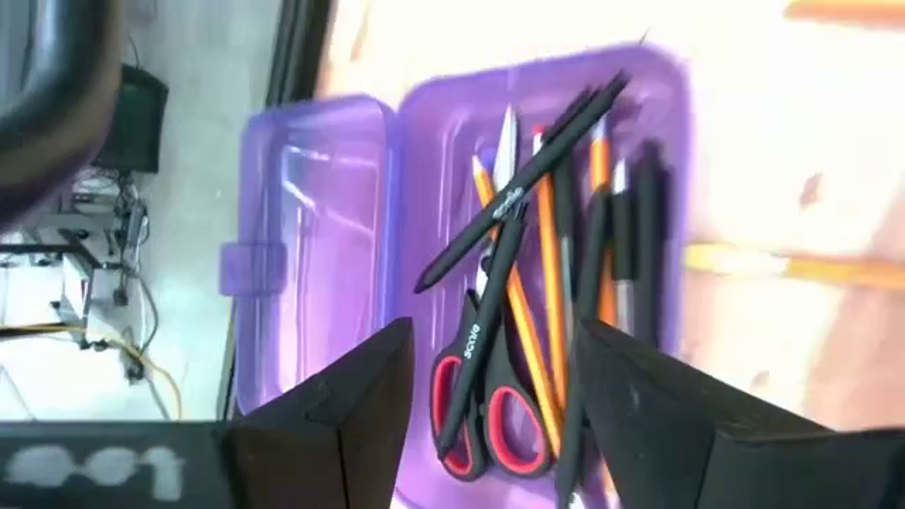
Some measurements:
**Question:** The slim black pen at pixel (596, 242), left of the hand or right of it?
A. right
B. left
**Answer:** A. right

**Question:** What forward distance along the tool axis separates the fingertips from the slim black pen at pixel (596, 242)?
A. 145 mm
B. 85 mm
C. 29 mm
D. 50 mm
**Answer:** B. 85 mm

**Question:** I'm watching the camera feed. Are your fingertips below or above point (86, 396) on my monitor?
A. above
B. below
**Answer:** A. above

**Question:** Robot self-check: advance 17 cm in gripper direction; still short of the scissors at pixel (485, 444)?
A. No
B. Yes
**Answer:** A. No

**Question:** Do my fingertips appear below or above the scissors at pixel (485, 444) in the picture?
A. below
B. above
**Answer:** B. above

